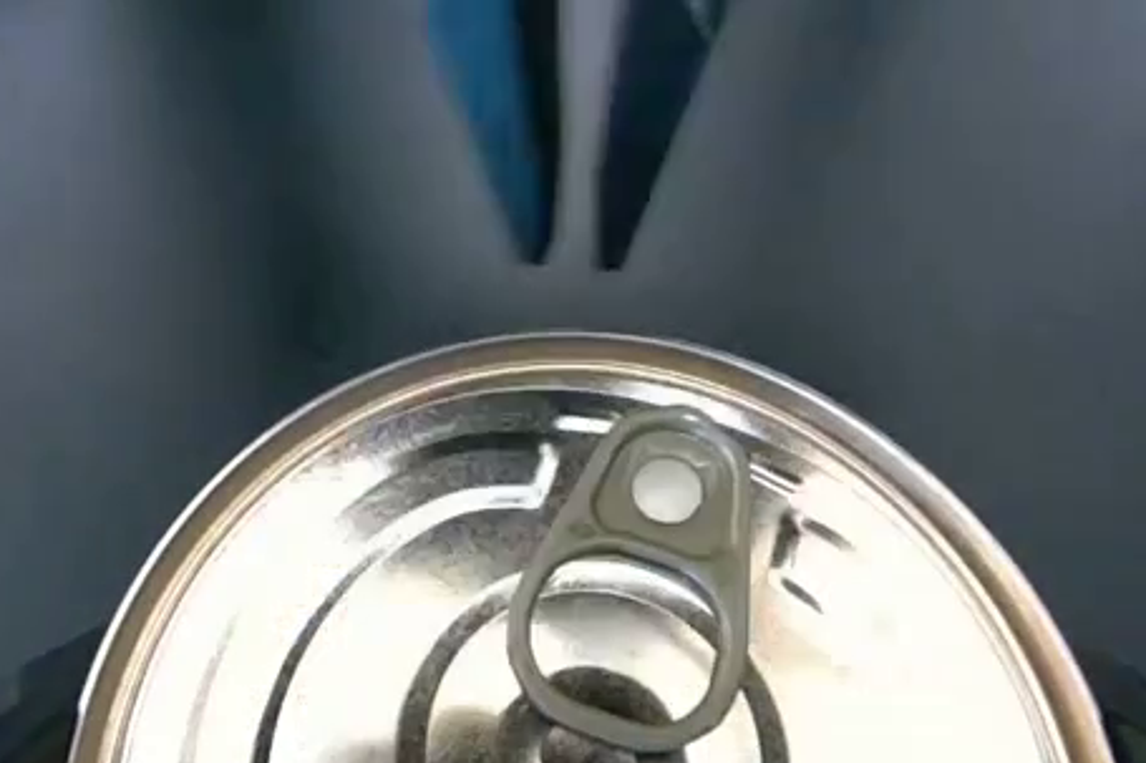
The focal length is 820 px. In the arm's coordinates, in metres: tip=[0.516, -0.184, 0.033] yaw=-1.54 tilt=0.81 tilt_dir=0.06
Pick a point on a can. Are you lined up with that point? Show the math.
Can: at (595, 658)
Going straight down, the gripper lands at: (551, 602)
Offset right in the image ~ 0.003 m
Offset up in the image ~ -0.014 m
Image right, in the arm's axes = (cos(yaw), sin(yaw)) = (cos(-1.54), sin(-1.54)) = (0.031, -1.000)
Image up, in the arm's axes = (-sin(yaw), cos(yaw)) = (1.000, 0.031)
Move = offset right * image right + offset up * image up = 0.003 * (0.031, -1.000) + (-0.014) * (1.000, 0.031) = (-0.014, -0.003) m
Goal = tip + move = (0.516, -0.184) + (-0.014, -0.003) = (0.502, -0.187) m
Length of the move = sqrt((-0.014)**2 + (-0.003)**2) = 0.014 m
Lined up (within 0.02 m)? 0.014 < 0.02, so yes
